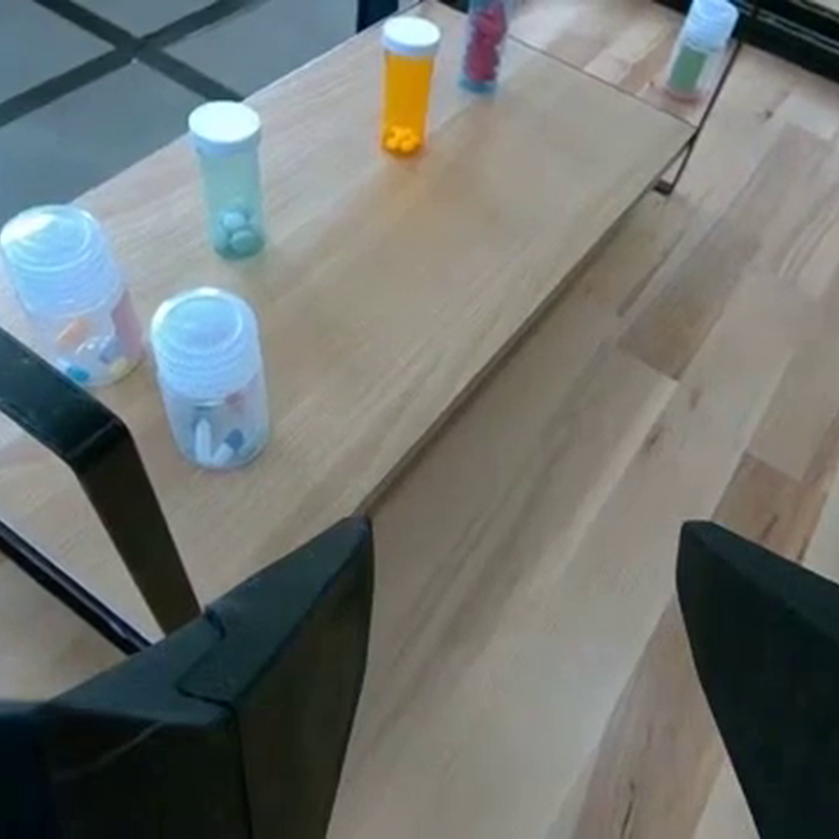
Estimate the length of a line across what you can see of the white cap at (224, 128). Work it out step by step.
Physical size ≈ 2.6 cm
Edges: (189, 128), (259, 128)
Apparent size = 259 − 189 = 70 px
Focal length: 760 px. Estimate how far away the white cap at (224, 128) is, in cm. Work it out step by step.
Distance = focal length × physical size ÷ apparent size = 760 × 2.6 ÷ 70 = 28.2 cm
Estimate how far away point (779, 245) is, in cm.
46.5
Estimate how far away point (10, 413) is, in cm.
12.2
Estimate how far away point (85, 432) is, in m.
0.121
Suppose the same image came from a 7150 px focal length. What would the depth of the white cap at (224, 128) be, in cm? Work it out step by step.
Distance = focal length × physical size ÷ apparent size = 7150 × 2.6 ÷ 70 = 265.6 cm
